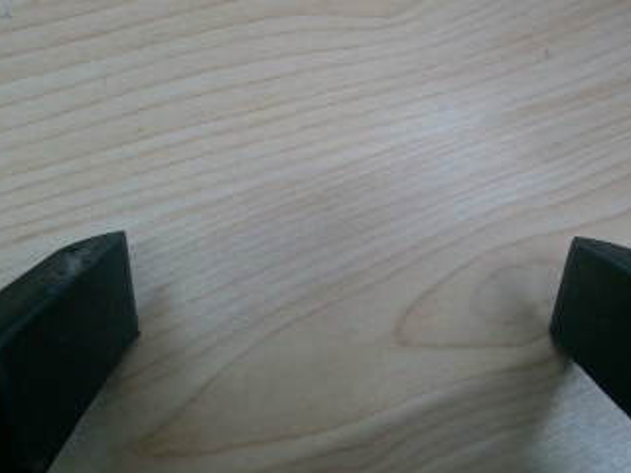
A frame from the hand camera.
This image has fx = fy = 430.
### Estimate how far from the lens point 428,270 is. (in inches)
Approximately 4.0in

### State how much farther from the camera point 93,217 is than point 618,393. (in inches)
Approximately 1.3in

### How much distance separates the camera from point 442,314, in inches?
Approximately 3.8in

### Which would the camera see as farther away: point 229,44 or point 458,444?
Point 229,44

